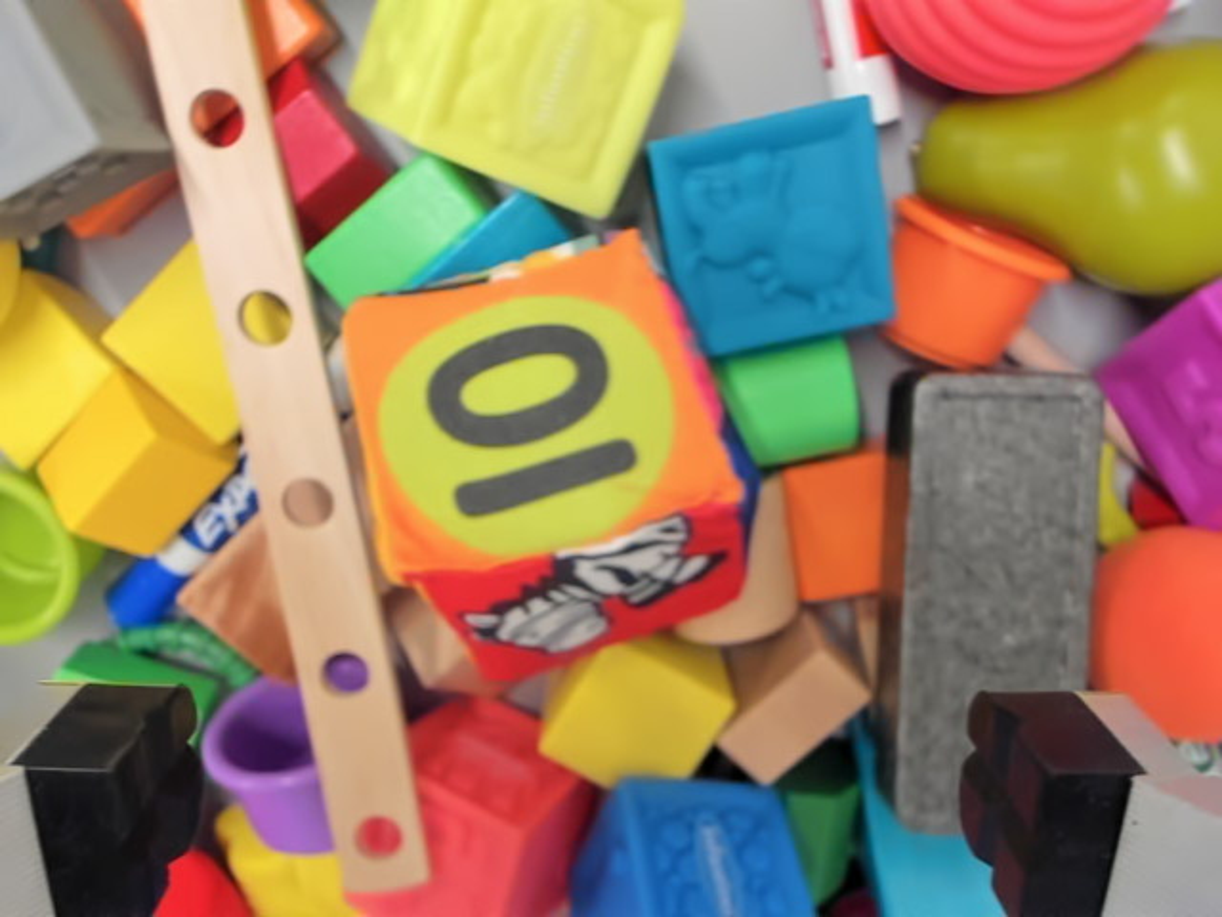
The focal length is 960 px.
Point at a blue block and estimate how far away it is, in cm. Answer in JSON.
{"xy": [770, 201], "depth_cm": 24.2}
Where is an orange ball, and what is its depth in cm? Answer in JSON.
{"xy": [1156, 648], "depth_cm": 26.2}
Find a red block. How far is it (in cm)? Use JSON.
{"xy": [506, 812], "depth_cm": 27.8}
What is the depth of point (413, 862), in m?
0.281
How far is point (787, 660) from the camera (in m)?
0.298
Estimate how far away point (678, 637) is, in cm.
31.3
